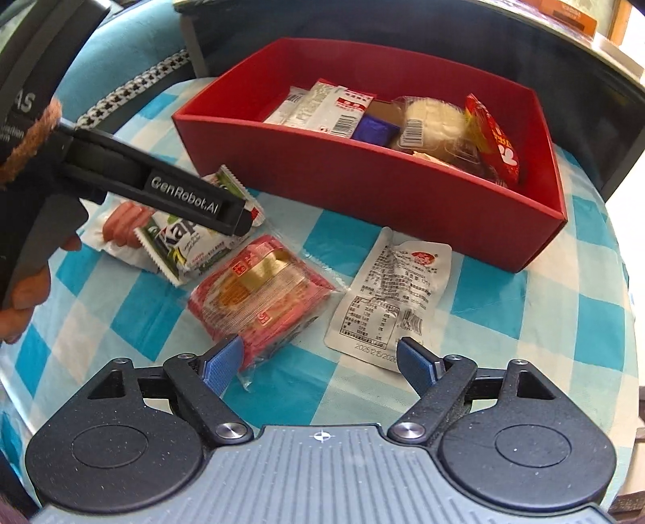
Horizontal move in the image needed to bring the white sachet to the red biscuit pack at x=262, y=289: left.
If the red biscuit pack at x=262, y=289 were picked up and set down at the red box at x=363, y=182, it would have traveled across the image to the right.
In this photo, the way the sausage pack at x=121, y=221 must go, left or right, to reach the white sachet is right.
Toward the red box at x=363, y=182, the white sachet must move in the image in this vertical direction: up.
